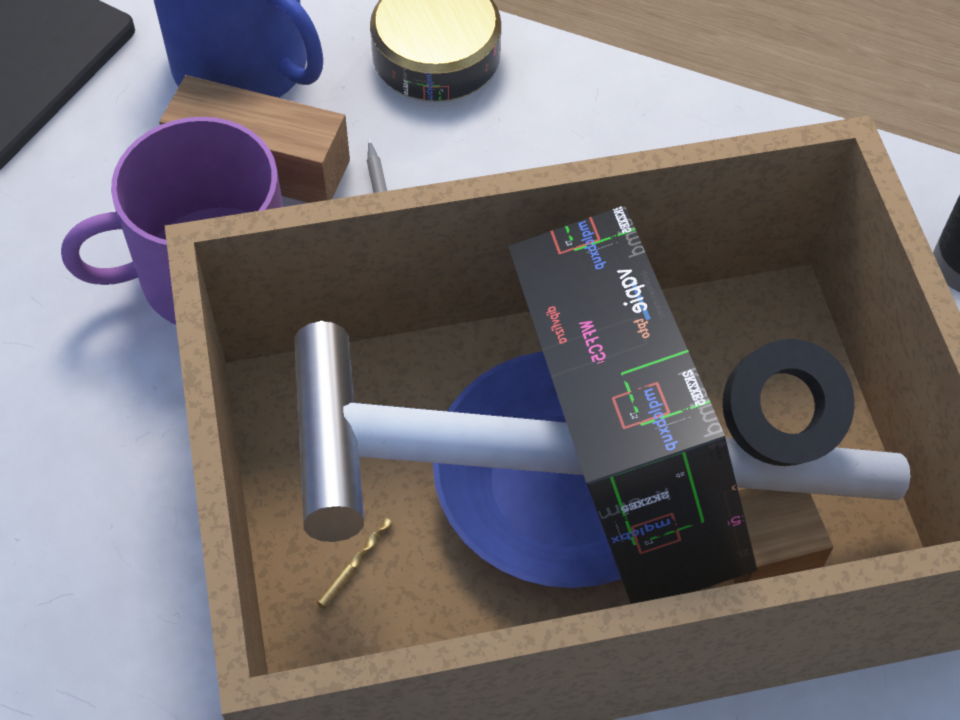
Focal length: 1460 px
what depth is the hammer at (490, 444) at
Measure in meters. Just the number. 0.685
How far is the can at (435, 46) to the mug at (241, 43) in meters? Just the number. 0.122
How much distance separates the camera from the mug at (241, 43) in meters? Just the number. 0.895
